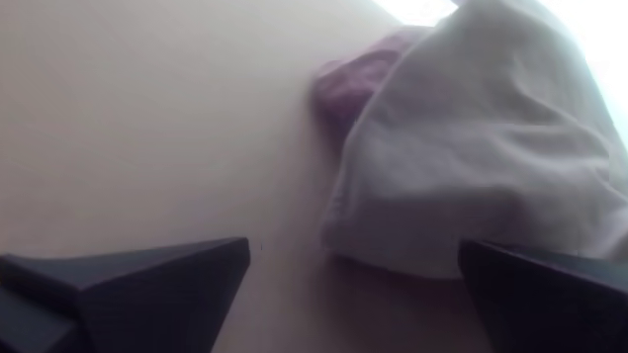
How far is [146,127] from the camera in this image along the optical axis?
15.0cm

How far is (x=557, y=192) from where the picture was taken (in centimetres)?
10.4

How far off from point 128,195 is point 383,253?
11.1 cm

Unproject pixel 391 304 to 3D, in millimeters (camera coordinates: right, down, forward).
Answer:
(38, 66, 164)

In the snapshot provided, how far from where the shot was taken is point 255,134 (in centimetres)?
18.1

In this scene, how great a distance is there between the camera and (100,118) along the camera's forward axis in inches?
5.41

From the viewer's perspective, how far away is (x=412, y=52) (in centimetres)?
14.1

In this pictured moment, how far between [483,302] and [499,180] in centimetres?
4.9

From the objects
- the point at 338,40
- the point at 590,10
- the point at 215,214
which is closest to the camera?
the point at 215,214

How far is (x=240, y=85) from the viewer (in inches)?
7.74

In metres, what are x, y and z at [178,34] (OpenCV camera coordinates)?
(-0.089, -0.089, 0.192)

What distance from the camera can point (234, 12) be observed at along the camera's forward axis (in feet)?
0.770

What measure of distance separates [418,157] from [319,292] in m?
0.074

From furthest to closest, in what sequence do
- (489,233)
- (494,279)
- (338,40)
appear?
(338,40) → (489,233) → (494,279)

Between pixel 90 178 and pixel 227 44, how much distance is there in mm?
131

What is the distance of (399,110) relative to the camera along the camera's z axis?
0.139 metres

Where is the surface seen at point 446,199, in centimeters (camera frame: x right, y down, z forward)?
(4.8, 0.9, 11.8)

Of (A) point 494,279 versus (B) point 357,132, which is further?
(B) point 357,132

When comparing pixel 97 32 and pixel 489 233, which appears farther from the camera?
pixel 97 32

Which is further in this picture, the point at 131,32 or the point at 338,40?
the point at 338,40

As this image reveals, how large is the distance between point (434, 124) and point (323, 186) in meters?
0.073

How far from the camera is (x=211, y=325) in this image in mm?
85

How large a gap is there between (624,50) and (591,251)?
0.639 metres
